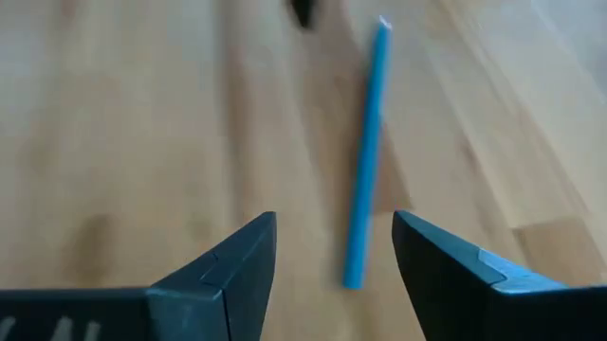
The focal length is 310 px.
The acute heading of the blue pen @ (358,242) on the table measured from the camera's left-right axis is 79°.
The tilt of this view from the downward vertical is 25°.
